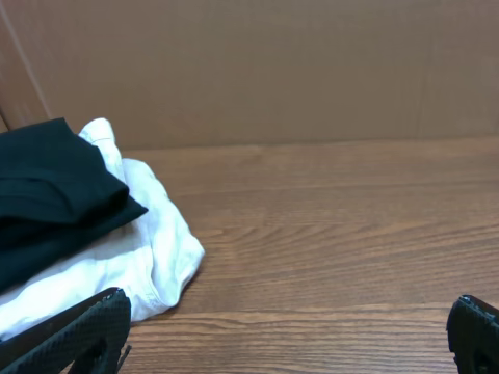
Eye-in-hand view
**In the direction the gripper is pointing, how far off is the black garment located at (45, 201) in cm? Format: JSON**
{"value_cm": 15.0}

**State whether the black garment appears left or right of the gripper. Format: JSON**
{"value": "left"}

